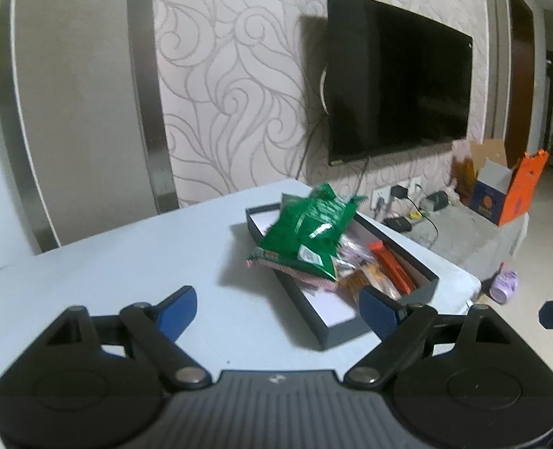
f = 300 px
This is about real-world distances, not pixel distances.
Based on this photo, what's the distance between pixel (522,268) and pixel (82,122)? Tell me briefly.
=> Looks like 2.46 meters.
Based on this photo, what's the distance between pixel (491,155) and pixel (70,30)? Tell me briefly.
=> Looks like 1.82 meters.
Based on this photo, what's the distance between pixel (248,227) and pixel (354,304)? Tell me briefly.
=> Looks like 0.25 meters.
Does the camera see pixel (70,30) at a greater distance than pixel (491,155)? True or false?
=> False.
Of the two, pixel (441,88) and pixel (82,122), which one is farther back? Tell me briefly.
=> Farther: pixel (441,88)
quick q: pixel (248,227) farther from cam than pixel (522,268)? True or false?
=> False.
